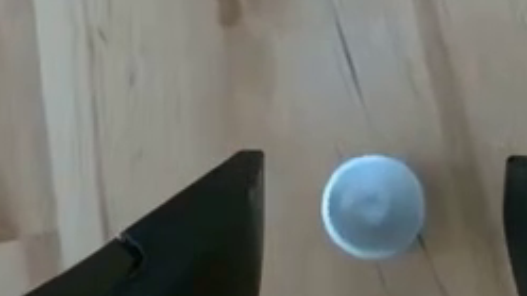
Operator: What's the depth to the tiny food coloring bottle?
[A] 61mm
[B] 110mm
[C] 34mm
[D] 198mm
Robot: B
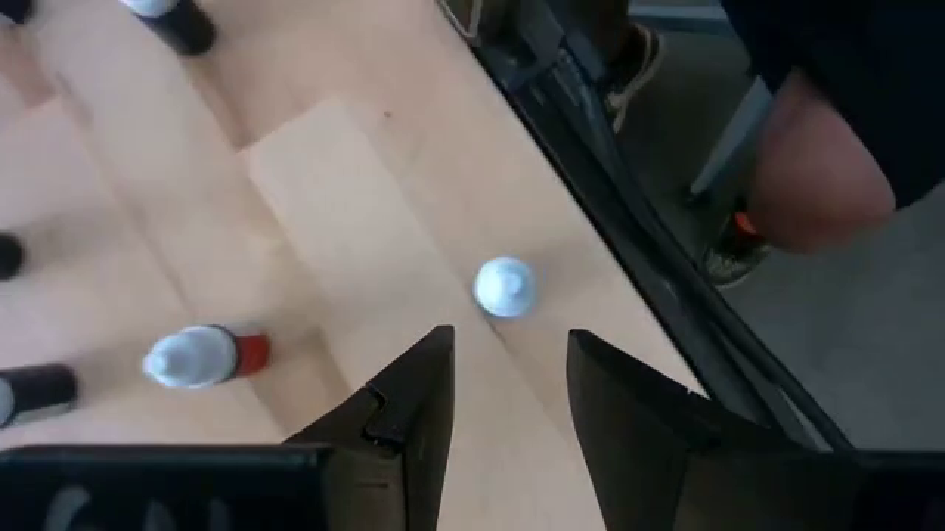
Operator: What's the depth to the red-bodied bottle?
[A] 131mm
[B] 185mm
Robot: A
